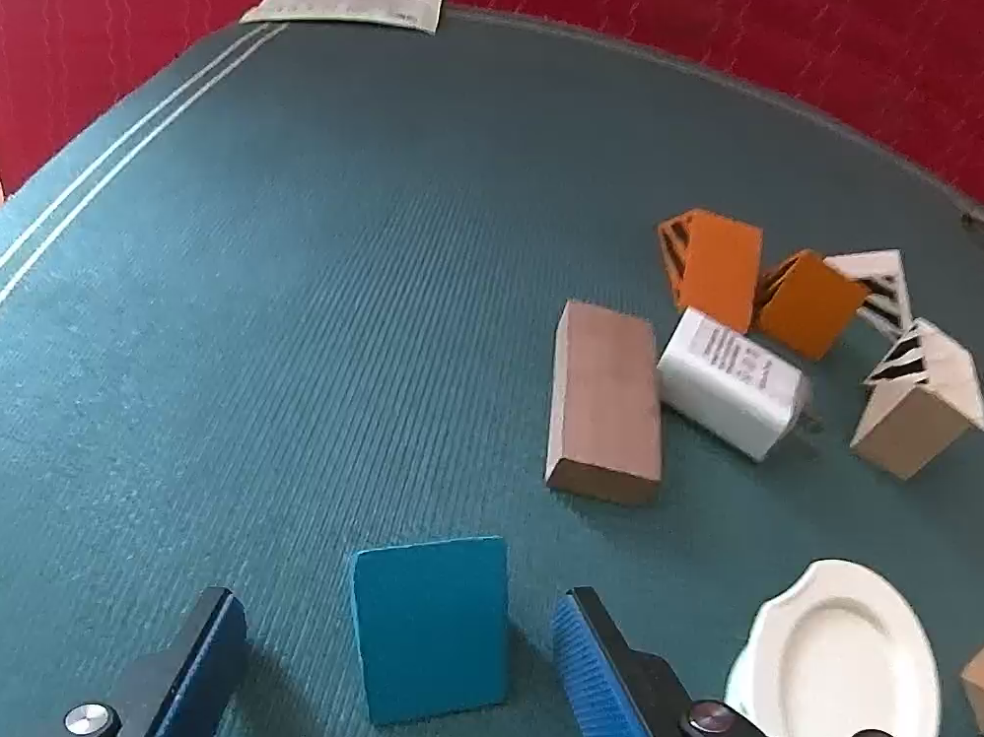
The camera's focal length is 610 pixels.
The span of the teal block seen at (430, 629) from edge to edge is 1.2 inches.
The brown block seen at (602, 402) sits 5.9 inches from the camera.
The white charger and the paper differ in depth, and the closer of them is the white charger.
